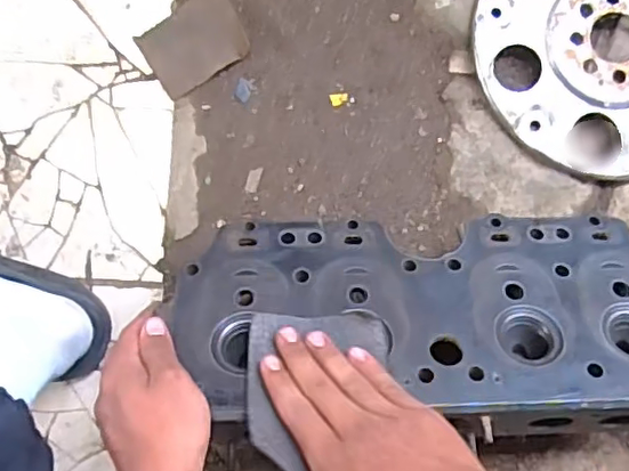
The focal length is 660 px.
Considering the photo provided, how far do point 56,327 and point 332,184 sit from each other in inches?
10.89

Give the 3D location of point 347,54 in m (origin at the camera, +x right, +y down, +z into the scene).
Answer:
(0.033, -0.180, 0.645)

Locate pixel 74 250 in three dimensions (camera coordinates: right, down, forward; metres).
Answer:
(-0.230, 0.013, 0.651)

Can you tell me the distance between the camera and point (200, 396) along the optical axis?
0.442 meters

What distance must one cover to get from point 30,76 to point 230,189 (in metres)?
0.220

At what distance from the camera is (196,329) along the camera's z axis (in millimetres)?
505

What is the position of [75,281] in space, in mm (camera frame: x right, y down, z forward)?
(-226, 43, 646)

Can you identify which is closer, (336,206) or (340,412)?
(340,412)

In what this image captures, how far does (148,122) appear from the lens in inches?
25.33

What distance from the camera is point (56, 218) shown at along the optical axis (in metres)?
0.653

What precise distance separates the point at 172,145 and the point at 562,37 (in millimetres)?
389

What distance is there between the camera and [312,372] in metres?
0.465

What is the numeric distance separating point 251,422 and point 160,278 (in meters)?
0.246

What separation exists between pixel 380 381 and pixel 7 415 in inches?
10.46

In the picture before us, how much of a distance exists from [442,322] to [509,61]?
0.277 metres

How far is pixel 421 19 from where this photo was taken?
2.101ft

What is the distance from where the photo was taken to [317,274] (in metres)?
0.536

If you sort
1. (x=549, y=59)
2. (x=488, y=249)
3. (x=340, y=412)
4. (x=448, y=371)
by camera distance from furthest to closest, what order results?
(x=549, y=59) → (x=488, y=249) → (x=448, y=371) → (x=340, y=412)

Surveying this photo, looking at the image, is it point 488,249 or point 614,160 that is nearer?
point 488,249

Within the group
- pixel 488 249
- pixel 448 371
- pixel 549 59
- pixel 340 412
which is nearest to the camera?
pixel 340 412

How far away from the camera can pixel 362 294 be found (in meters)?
0.526

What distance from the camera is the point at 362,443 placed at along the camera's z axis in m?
0.407
